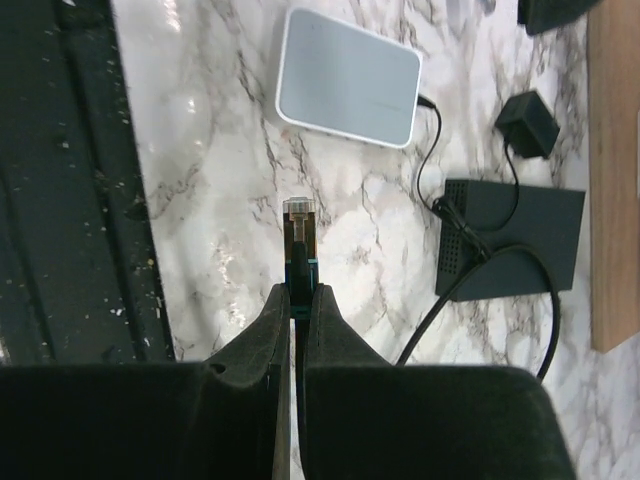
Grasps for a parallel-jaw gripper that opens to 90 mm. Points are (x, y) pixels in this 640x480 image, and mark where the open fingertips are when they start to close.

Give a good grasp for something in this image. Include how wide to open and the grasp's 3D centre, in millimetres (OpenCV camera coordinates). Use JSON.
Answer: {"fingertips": [[502, 166], [537, 85]], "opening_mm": 84, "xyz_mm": [177, -104, 349]}

